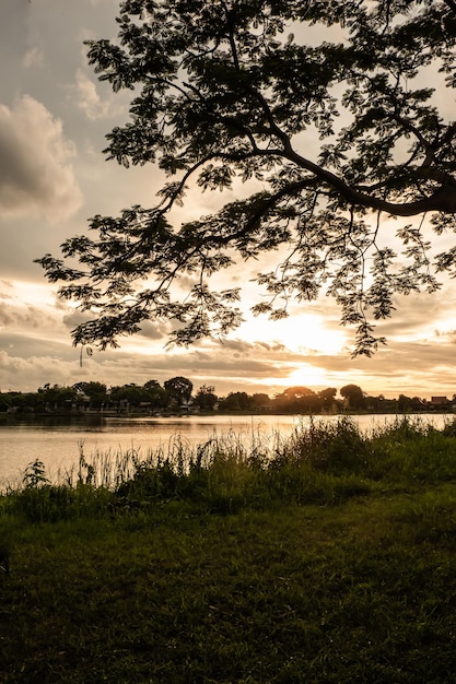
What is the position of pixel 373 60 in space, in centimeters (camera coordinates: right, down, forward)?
(202, -391, 662)

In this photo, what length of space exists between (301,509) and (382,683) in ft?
13.8

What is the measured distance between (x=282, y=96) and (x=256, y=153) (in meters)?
0.85

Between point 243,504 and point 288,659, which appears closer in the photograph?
point 288,659

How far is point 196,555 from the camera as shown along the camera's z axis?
5.59m

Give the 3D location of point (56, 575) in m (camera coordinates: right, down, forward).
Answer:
(-1.82, 2.47, 5.05)

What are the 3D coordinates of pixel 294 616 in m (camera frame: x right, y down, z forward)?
(0.58, 2.38, 4.12)

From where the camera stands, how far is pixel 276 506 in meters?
7.67

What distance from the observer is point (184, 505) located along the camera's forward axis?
25.1 feet

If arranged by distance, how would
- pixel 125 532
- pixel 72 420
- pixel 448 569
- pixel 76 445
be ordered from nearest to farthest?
pixel 448 569, pixel 125 532, pixel 76 445, pixel 72 420

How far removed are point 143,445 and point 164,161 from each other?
22443 millimetres

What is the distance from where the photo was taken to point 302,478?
8.73m

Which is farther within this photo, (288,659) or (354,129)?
(354,129)

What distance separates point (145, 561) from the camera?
540 cm

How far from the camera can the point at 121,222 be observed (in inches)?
254

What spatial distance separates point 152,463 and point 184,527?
311cm

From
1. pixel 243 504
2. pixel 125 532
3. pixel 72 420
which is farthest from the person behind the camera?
pixel 72 420

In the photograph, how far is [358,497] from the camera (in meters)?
8.09

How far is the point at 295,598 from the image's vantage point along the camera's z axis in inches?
174

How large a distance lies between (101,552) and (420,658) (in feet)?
12.1

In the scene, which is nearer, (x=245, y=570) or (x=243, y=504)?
(x=245, y=570)

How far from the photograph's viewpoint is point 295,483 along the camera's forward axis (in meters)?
8.64

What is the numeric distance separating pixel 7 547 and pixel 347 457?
22.8ft
